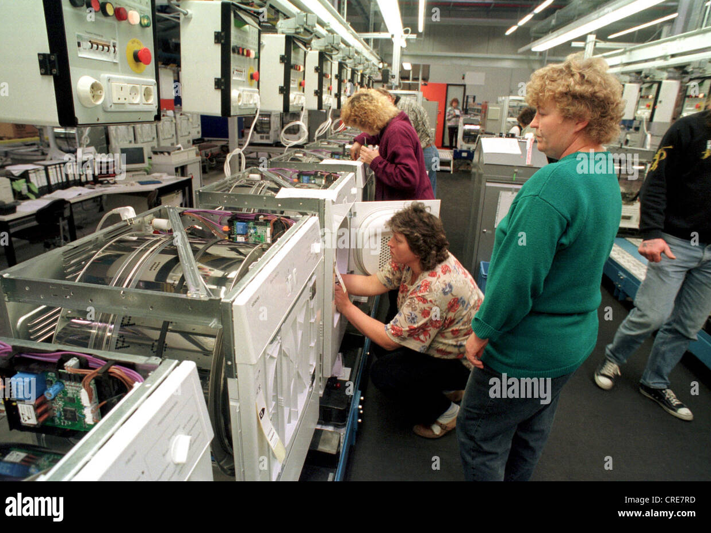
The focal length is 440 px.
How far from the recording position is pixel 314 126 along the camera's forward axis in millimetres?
6583

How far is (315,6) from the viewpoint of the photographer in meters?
3.16

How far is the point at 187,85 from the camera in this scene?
2228mm

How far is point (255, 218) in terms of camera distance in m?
1.68

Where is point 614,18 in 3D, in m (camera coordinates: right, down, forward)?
(2.71, -2.60, 4.69)

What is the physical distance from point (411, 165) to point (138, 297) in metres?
1.99

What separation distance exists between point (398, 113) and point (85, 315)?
216 centimetres

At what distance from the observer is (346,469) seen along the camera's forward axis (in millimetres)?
1974

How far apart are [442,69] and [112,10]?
1297 cm

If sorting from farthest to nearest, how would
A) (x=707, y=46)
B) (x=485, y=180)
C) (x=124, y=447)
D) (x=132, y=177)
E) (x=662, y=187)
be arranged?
(x=132, y=177) > (x=707, y=46) > (x=485, y=180) > (x=662, y=187) > (x=124, y=447)

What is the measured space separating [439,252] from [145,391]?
1.38 m

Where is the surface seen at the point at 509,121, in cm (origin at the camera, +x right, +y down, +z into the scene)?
(314, -297, 909)

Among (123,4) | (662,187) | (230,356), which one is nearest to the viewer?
(230,356)

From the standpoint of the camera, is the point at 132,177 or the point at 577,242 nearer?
the point at 577,242

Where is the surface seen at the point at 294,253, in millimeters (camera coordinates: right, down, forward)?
(-178, -37, 1289)

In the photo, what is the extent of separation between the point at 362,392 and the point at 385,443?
387 millimetres

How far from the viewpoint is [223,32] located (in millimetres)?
2100

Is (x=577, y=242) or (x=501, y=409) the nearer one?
(x=577, y=242)

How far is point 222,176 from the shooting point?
256 inches

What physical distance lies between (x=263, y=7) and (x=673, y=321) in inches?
108

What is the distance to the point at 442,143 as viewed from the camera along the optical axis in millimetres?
11630

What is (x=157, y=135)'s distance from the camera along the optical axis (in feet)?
17.3
